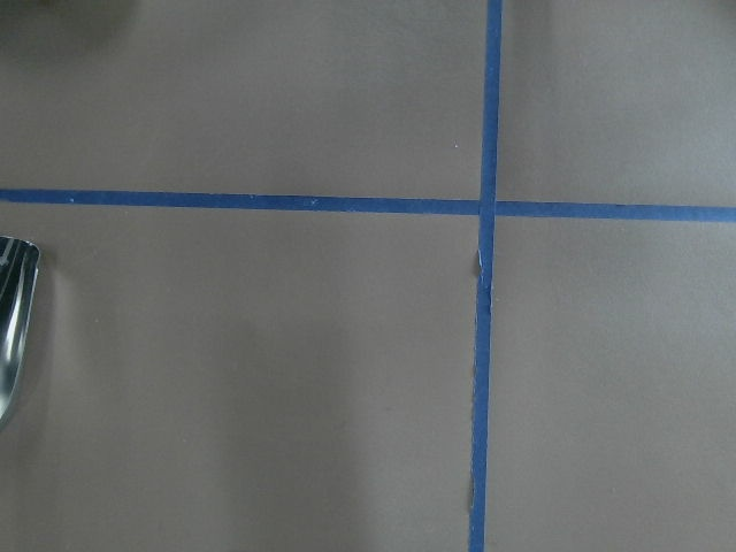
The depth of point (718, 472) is 35.0cm.
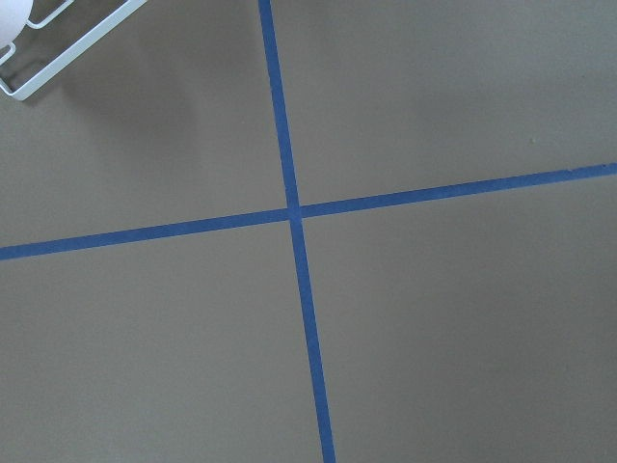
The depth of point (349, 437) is 36.3cm.
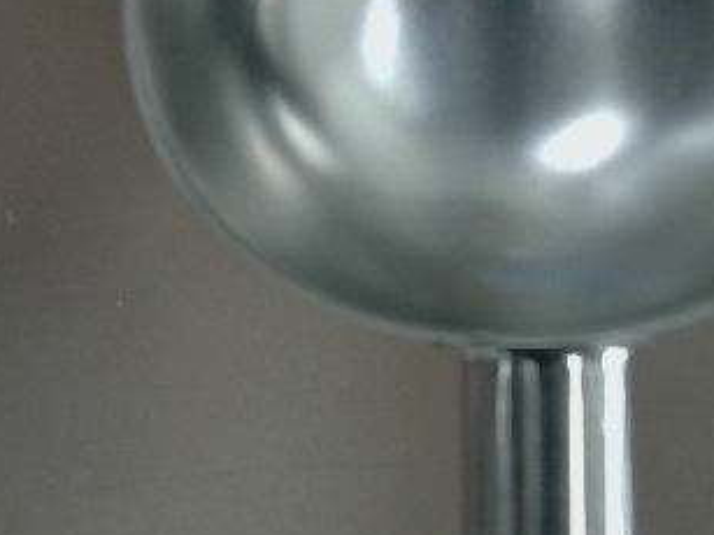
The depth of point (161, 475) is 40.3cm.
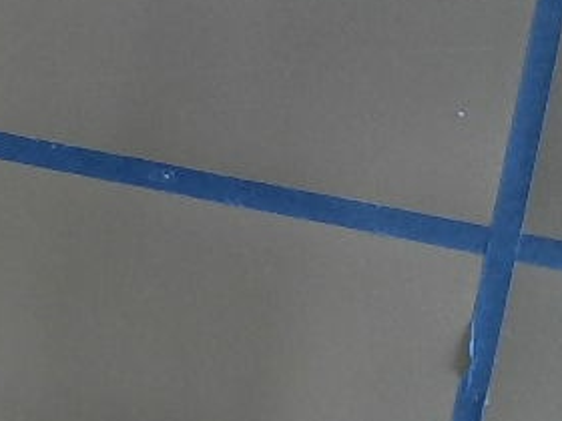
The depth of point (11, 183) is 33.0cm.
